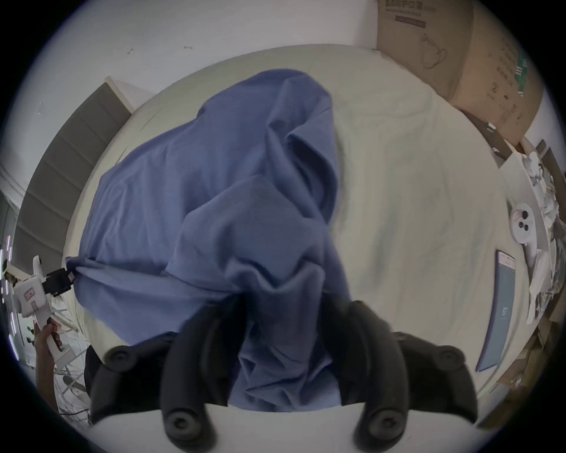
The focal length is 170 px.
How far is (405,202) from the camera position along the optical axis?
0.133 m

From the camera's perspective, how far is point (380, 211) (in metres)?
0.133

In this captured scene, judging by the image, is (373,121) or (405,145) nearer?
(405,145)

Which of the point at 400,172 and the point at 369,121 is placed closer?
the point at 400,172

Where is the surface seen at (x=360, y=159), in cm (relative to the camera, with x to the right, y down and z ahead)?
(8.2, -7.1, 15.6)

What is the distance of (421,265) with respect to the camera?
11.1 cm

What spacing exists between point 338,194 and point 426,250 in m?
0.098

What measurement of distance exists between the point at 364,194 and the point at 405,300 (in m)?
0.101

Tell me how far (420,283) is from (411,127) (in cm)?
21.2

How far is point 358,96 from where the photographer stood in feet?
0.668

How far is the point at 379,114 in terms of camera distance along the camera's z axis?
7.13 inches

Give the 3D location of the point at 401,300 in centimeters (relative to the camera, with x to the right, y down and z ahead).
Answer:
(9.7, 6.0, 10.5)

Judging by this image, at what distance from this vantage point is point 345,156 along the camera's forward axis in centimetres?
15.9

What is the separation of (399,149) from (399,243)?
0.118m

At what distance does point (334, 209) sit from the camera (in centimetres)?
13.7

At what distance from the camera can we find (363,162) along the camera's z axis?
0.154 m

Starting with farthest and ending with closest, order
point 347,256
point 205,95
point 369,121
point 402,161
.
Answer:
point 205,95, point 369,121, point 402,161, point 347,256

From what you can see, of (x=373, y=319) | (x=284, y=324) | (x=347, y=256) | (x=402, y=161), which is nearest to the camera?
(x=373, y=319)

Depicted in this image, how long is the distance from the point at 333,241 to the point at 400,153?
13.9 cm

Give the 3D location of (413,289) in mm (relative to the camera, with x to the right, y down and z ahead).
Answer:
(109, 53, 106)

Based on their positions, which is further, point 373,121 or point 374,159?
point 373,121

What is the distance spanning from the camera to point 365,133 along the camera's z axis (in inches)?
6.66
